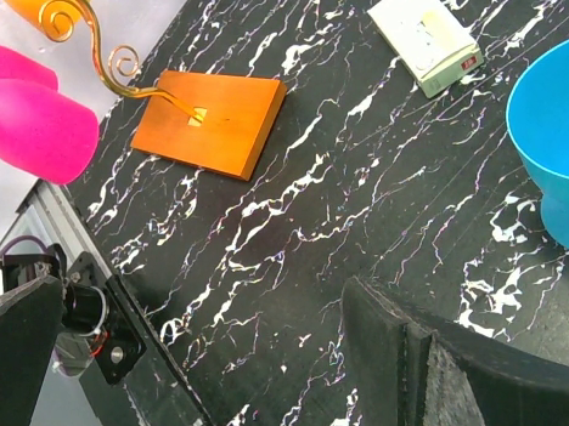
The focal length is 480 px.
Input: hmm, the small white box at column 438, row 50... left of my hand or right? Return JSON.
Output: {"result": "right"}
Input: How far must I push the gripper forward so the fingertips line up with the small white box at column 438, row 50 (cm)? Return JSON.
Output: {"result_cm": 30.3}
